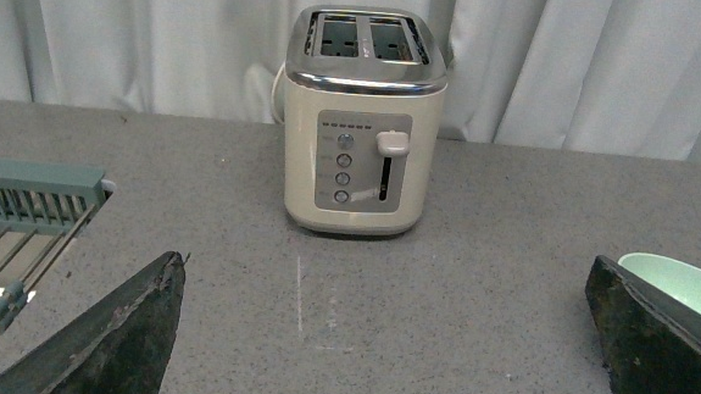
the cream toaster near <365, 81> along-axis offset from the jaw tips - 32.8 centimetres
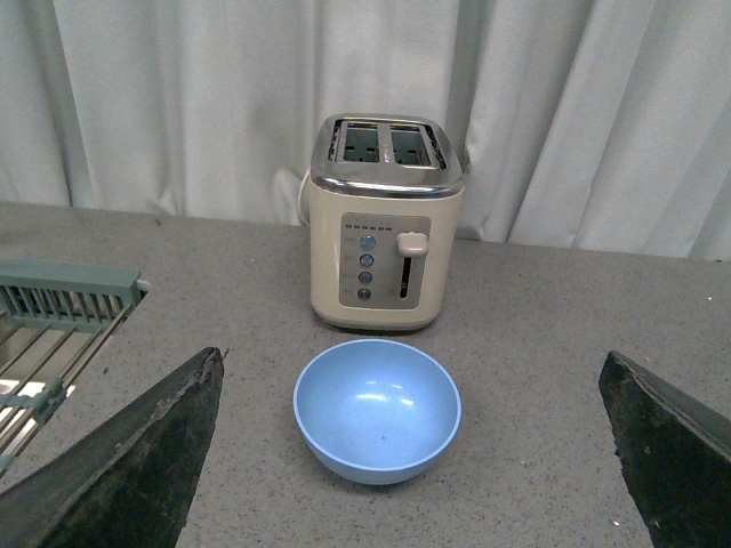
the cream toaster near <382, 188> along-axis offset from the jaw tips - 32.3 centimetres
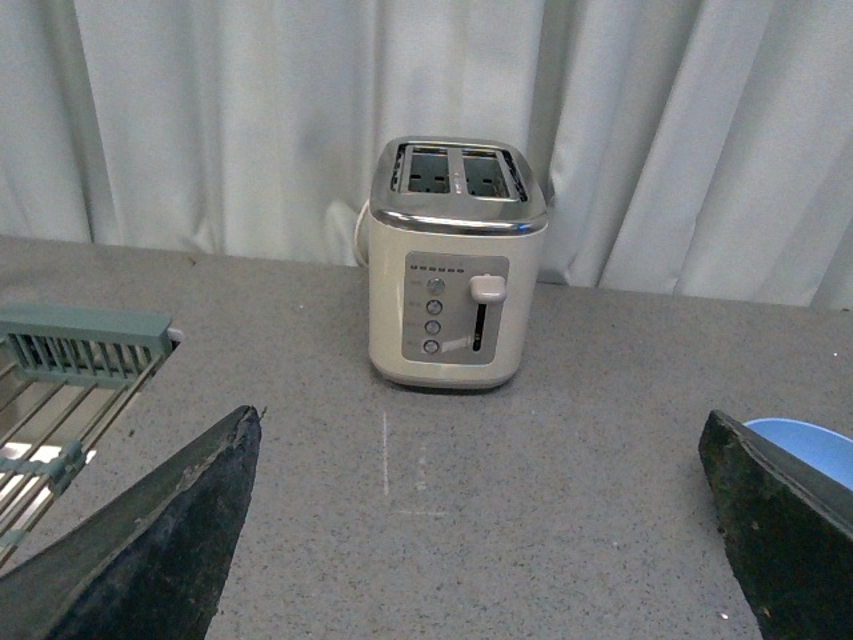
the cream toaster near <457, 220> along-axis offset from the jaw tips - 32.4 centimetres
